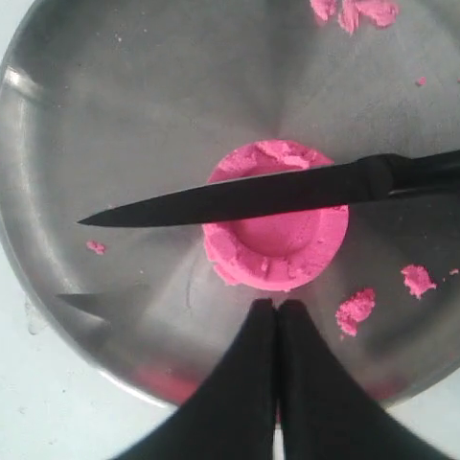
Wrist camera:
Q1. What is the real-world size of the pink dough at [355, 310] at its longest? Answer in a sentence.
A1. It measures roughly 2 centimeters.

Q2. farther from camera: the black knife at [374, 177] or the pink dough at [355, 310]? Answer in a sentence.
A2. I think the pink dough.

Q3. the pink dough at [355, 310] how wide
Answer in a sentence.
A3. I'd estimate 1 centimeter.

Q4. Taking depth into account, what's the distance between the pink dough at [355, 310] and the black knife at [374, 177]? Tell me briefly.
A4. Around 7 centimeters, point to point.

